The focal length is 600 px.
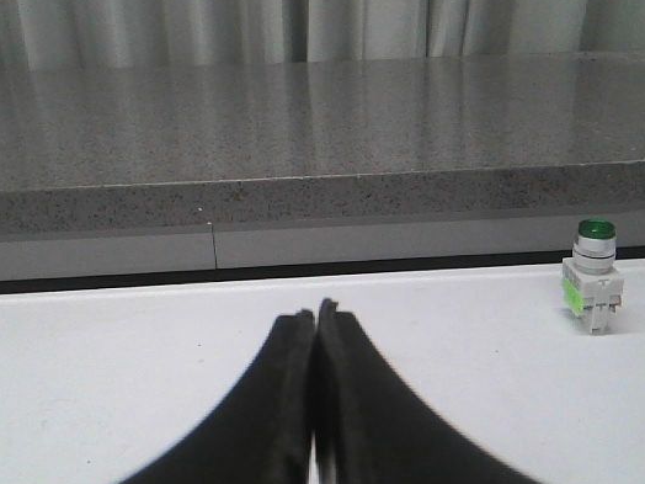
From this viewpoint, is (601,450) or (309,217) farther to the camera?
(309,217)

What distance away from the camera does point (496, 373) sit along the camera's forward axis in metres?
0.415

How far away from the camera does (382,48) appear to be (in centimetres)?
103.7

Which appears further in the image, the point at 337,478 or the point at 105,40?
the point at 105,40

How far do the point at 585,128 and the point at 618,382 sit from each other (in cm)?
28.7

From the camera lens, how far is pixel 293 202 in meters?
0.504

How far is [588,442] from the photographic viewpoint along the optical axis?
360 millimetres

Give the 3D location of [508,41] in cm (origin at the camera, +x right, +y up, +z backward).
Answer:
(34.0, 36.7, -110.5)

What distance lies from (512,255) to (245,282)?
239mm

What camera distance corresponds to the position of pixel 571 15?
1.076m

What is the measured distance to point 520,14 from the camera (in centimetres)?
108.9

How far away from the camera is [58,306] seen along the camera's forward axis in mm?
498

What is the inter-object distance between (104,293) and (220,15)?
0.645 metres

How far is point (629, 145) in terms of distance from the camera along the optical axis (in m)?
0.545

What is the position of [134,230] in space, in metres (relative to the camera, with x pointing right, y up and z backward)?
(-0.157, 0.009, -0.507)

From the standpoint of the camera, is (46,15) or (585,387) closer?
(585,387)

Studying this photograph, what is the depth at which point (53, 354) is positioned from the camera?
0.439 metres

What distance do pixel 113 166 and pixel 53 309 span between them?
13.0 centimetres

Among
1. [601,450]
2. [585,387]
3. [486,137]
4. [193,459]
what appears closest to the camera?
[193,459]

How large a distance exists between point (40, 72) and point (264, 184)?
682 mm

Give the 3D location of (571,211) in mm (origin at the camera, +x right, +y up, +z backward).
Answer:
(213, 27, -526)

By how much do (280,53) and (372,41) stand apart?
0.160m

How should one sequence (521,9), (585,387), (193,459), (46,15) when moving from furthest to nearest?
(521,9), (46,15), (585,387), (193,459)
